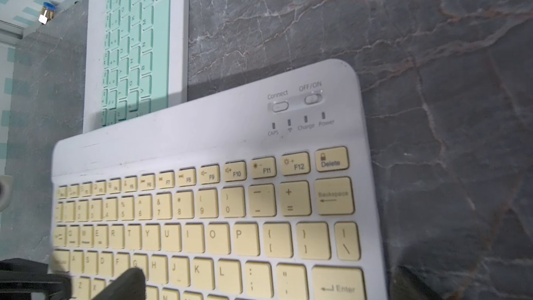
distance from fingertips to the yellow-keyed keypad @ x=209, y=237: 0.05 m
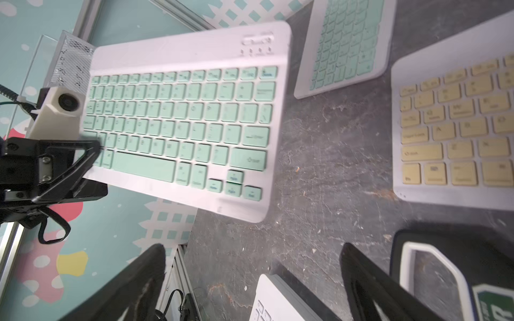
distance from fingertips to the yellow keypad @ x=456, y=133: 0.21 m
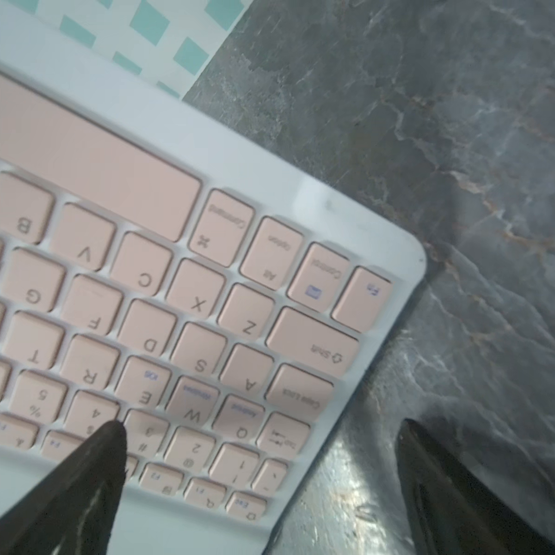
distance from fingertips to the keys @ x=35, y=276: 0.08 m
